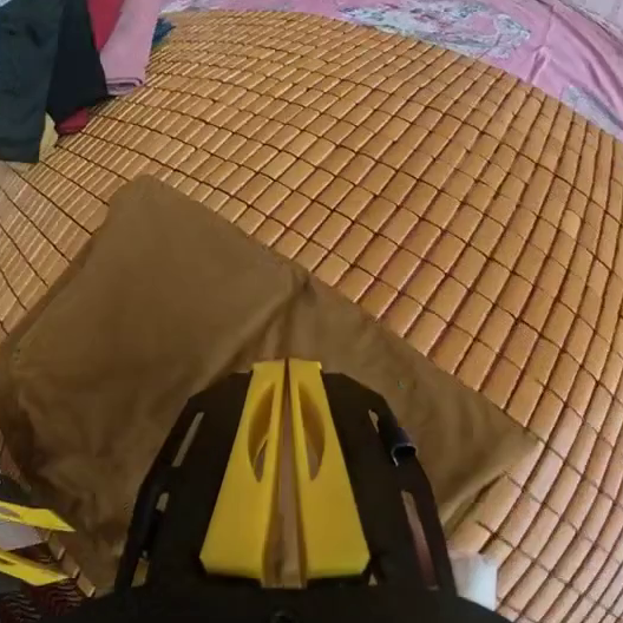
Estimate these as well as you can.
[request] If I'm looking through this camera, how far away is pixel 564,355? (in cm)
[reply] 23.0 centimeters
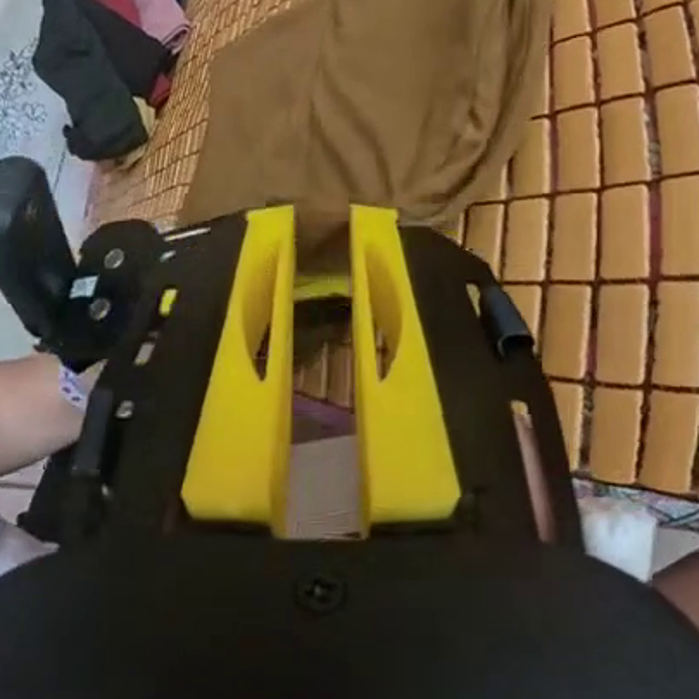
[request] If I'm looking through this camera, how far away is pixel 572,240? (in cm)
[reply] 19.3 centimeters
